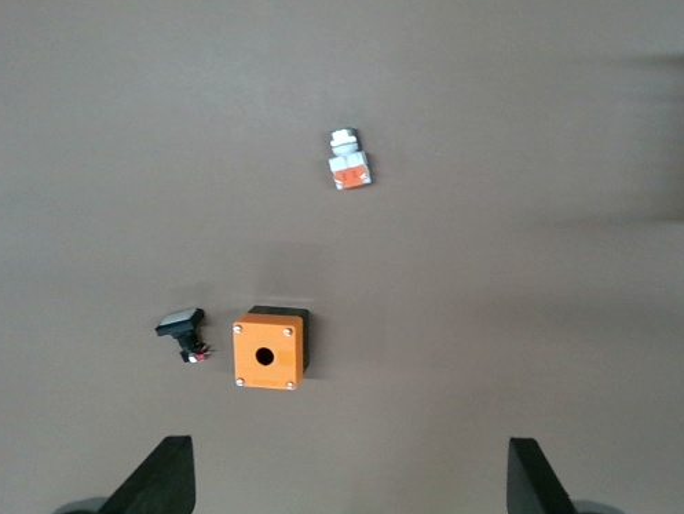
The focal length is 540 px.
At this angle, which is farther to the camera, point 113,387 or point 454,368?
point 113,387

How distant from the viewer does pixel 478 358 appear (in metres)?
0.622

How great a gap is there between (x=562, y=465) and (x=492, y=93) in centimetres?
45.1

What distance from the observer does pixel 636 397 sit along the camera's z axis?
59.6 centimetres

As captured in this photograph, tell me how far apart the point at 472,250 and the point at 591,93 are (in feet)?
0.674

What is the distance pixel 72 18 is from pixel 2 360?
450mm

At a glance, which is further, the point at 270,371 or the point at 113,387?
the point at 113,387

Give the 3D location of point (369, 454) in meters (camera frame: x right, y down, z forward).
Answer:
(0.036, 0.252, 0.676)

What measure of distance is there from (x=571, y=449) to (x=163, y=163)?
598 mm

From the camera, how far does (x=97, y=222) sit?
67.3 cm

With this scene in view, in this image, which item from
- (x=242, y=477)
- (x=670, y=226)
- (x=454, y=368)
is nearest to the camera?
(x=670, y=226)

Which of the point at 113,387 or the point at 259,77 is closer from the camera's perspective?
the point at 259,77

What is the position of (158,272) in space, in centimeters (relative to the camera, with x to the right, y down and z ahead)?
(-22.3, 1.9, 67.3)

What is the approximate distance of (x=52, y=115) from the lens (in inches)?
25.70

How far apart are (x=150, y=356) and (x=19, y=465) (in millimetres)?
277

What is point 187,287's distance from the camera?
26.41 inches

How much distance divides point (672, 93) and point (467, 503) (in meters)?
0.537

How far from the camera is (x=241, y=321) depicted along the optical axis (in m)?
0.604

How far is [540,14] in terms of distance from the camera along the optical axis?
0.530m

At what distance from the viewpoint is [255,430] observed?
2.291 feet

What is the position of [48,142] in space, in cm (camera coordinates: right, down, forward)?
(-34.7, -13.6, 66.2)

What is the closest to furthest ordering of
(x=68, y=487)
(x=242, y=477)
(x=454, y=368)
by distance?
(x=454, y=368) < (x=242, y=477) < (x=68, y=487)

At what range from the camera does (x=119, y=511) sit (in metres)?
0.118
